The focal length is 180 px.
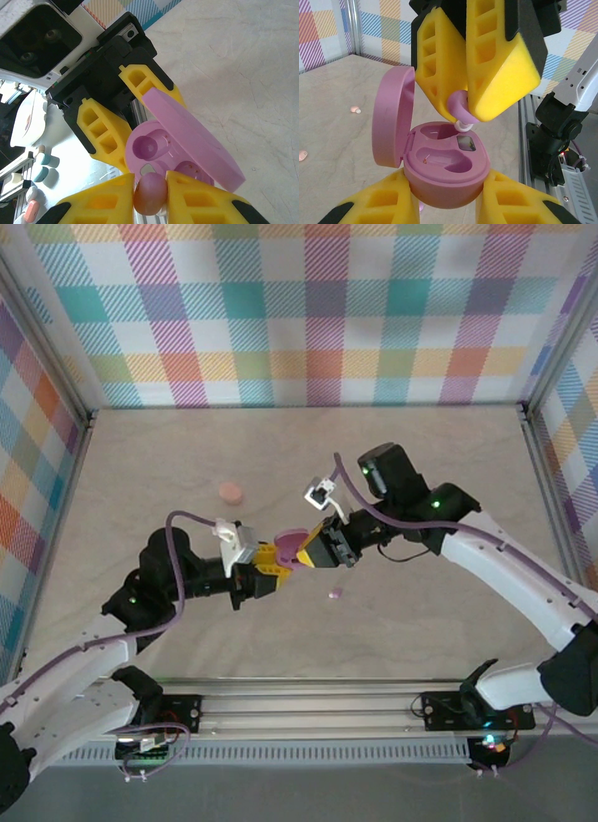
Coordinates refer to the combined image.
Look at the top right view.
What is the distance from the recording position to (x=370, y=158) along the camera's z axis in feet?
1.22

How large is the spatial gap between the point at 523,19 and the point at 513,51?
0.61 inches

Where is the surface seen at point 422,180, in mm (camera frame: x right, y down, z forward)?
(-8, 25, 67)

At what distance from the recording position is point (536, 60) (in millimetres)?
87

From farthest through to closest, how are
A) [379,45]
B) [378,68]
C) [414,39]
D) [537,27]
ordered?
[379,45] → [378,68] → [414,39] → [537,27]

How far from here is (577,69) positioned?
1.127ft

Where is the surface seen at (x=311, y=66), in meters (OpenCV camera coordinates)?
(-0.481, -0.165, 0.648)

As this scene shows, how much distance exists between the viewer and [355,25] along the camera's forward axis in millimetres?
758

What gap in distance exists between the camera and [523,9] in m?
0.08

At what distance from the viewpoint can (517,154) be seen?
0.45m

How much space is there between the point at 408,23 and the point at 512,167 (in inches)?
25.26

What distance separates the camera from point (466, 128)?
4.00 inches

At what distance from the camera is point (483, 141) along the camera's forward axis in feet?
1.52

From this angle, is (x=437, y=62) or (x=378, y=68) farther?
(x=378, y=68)

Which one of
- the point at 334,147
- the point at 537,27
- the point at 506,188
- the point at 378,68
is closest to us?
the point at 506,188

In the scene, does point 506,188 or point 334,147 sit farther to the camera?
point 334,147

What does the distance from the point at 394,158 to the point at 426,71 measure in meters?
0.06

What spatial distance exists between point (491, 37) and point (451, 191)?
0.216 ft

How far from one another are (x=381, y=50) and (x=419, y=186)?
852 mm

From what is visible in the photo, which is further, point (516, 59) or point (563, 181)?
point (563, 181)

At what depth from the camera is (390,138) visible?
62mm

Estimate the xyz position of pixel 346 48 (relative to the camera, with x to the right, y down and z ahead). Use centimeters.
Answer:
(-42.8, -27.8, 78.5)

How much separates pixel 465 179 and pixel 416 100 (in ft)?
1.68
